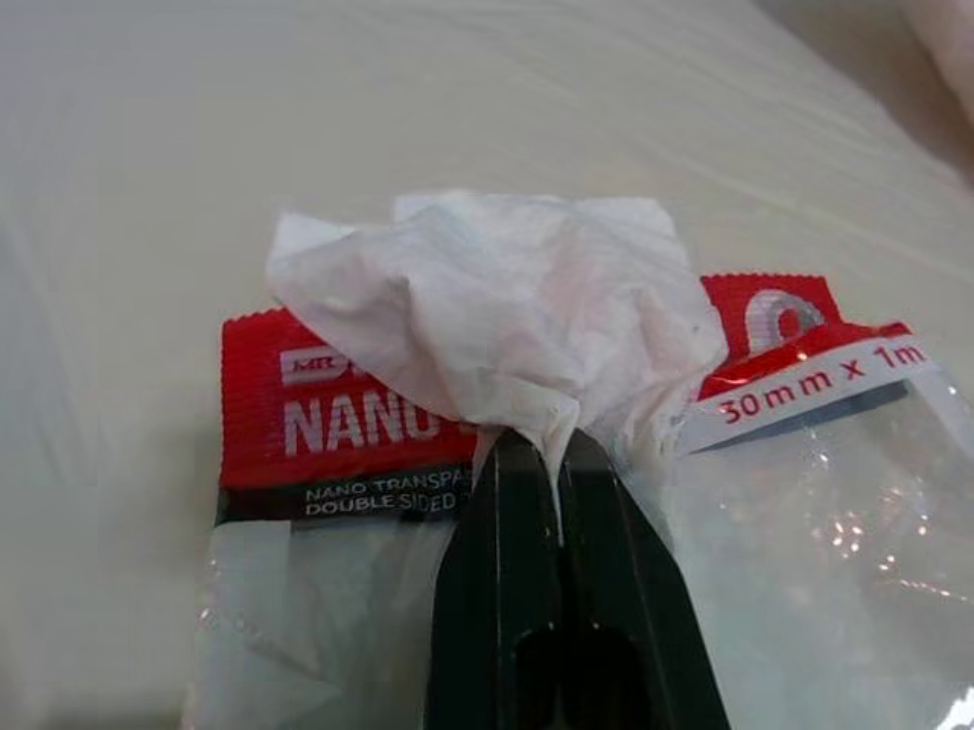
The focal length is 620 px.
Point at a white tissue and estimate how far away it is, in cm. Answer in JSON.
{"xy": [545, 318], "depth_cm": 10.6}
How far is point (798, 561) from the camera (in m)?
0.107
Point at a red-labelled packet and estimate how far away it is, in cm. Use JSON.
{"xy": [323, 441], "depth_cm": 10.3}
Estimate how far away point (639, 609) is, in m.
0.066
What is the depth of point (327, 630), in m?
0.094
